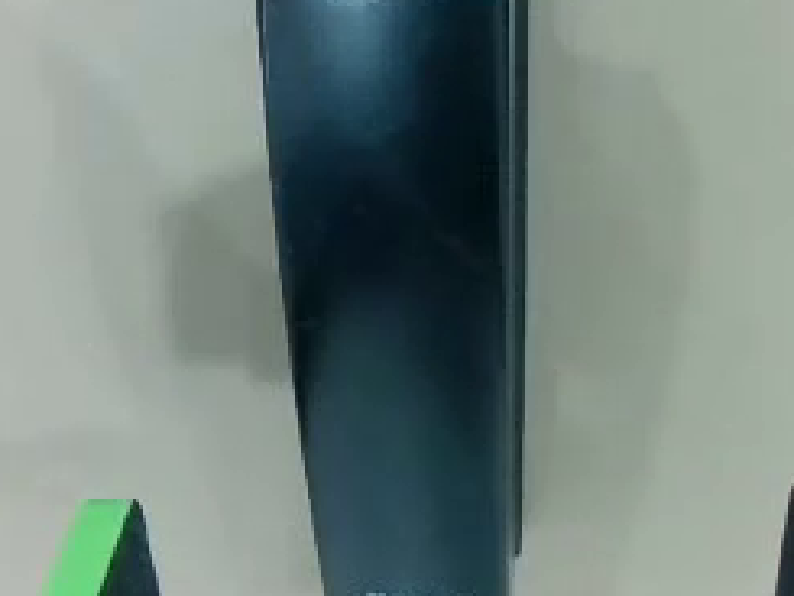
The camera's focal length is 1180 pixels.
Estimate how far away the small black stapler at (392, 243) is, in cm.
13.9
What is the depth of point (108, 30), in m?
0.179
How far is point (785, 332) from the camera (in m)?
0.192
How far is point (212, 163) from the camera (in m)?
0.185
